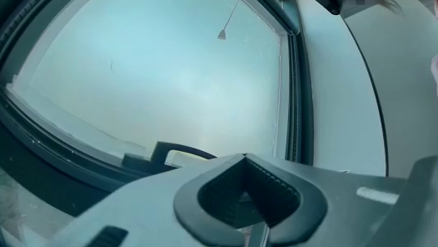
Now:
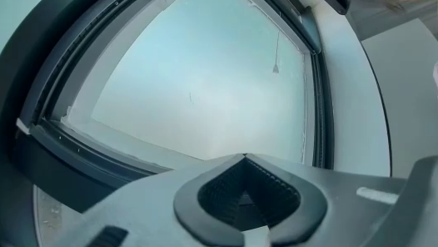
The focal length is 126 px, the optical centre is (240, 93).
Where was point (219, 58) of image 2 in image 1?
[158, 27]
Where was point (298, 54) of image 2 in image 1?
[274, 36]
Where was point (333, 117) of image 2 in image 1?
[312, 103]
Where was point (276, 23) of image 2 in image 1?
[245, 1]
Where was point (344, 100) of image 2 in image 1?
[325, 83]
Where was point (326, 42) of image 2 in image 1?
[306, 24]
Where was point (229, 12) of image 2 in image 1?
out of view
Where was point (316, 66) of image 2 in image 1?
[293, 47]
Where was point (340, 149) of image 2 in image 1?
[322, 141]
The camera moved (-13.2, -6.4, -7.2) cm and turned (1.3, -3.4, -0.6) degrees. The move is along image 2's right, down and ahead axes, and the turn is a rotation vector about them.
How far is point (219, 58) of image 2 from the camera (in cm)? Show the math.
Match in image 1: (158, 27)
Lens distortion: too large to triangulate
Estimated depth ≈ 35.8 cm
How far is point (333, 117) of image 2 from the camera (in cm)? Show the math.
Match in image 1: (312, 103)
Lens distortion: too large to triangulate
Estimated depth ≈ 54.7 cm
